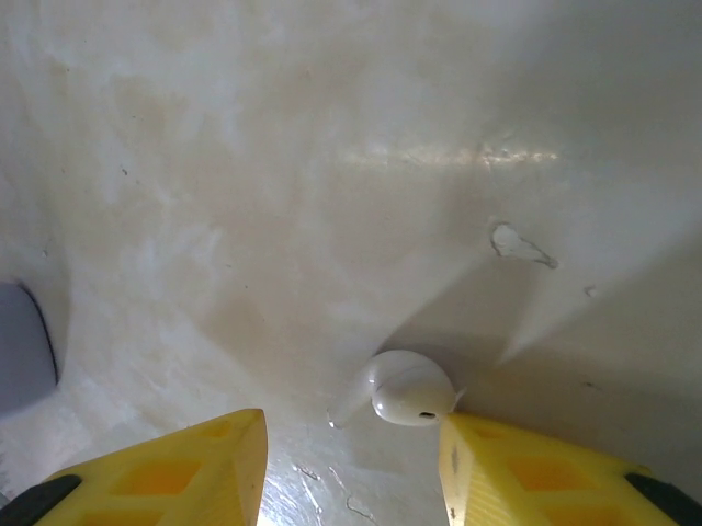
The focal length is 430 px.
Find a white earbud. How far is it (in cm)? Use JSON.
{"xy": [410, 391], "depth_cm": 8.8}
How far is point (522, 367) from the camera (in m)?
0.080
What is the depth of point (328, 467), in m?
0.114
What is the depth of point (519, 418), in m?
0.083
